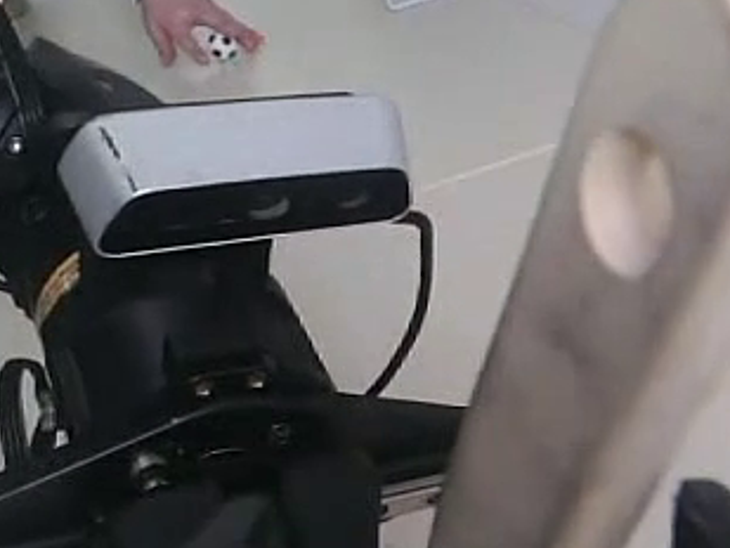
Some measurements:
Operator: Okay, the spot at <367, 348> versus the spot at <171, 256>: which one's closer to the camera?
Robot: The spot at <171, 256>
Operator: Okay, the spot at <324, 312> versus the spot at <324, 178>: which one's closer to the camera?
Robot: The spot at <324, 178>
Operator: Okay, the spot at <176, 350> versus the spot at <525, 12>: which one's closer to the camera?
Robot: The spot at <176, 350>
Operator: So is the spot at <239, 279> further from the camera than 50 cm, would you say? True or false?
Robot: False
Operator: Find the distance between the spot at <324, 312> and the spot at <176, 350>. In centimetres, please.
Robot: 46.1 cm
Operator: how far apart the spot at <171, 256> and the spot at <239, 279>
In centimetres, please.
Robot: 1.7 cm
